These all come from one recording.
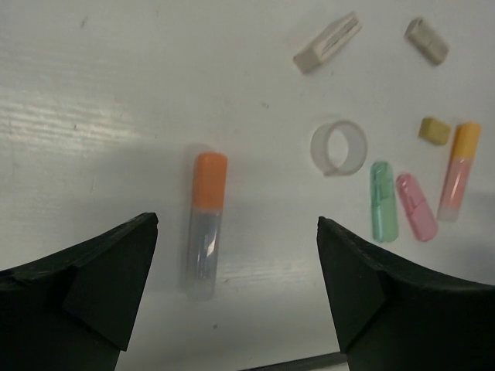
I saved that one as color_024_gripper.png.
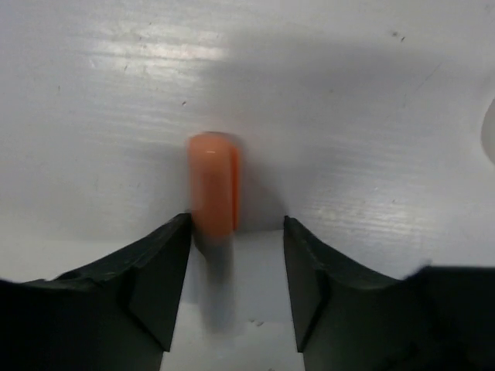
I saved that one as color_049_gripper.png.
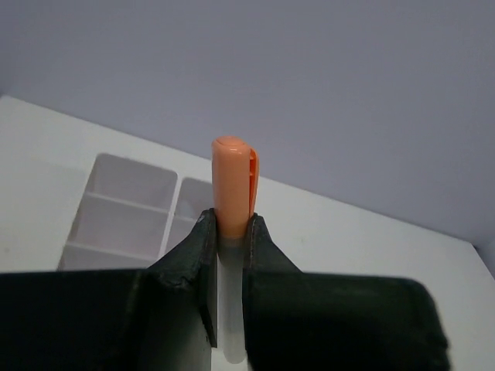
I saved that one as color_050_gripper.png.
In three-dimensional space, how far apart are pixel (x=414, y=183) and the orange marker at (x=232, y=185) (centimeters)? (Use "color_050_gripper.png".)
approx. 64.6 centimetres

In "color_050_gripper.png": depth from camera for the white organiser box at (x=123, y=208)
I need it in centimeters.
approx. 33.5 centimetres

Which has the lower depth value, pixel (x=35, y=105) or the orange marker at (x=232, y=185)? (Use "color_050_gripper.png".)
the orange marker at (x=232, y=185)

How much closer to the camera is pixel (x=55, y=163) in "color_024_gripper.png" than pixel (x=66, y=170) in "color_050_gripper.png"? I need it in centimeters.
26.5 centimetres

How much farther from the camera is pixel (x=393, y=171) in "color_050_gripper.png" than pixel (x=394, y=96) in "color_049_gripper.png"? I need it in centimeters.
49.7 centimetres

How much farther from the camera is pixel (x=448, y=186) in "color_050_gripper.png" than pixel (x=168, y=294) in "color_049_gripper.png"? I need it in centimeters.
55.4 centimetres

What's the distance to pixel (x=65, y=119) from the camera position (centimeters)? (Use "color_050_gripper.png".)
approx. 54.0 centimetres

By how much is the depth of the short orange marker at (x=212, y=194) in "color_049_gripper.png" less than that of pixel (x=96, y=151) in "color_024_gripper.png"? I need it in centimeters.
7.4 centimetres

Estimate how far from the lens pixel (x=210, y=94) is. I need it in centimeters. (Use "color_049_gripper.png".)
approx. 13.1 centimetres

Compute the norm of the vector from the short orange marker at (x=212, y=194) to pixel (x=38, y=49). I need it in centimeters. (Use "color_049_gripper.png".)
approx. 9.3 centimetres

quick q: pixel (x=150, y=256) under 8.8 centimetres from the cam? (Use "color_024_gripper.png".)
no

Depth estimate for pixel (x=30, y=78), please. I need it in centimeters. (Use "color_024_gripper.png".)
approx. 19.2 centimetres

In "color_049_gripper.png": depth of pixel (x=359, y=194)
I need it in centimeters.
approx. 15.0 centimetres

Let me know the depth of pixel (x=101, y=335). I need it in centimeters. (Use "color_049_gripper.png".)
approx. 6.3 centimetres

